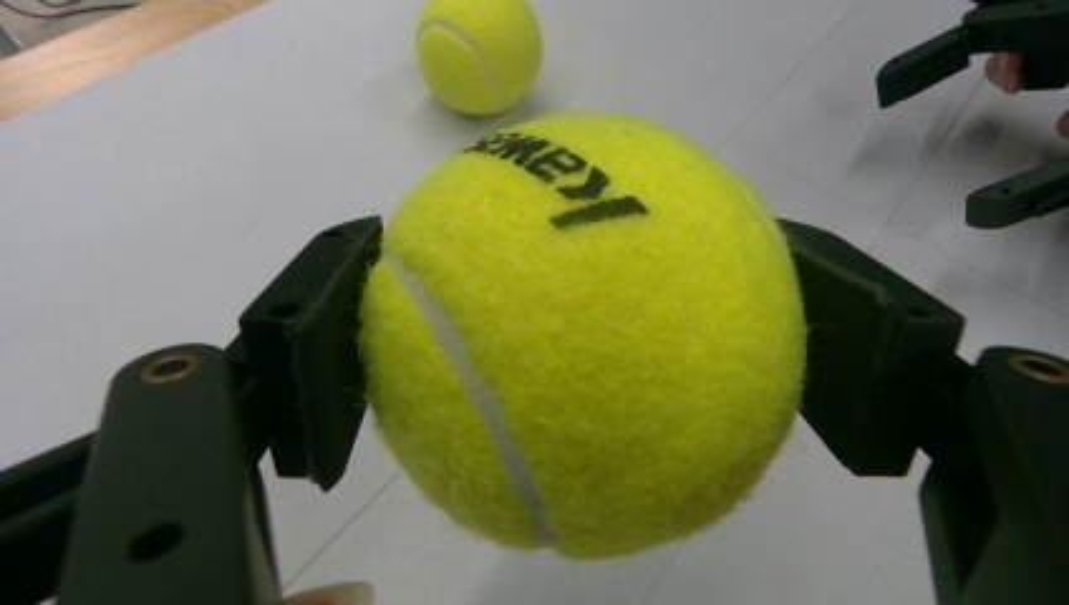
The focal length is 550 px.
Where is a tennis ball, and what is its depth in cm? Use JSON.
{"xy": [583, 328], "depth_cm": 6.8}
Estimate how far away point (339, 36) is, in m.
0.348
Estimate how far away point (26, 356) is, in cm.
22.1
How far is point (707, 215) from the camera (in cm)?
7.5
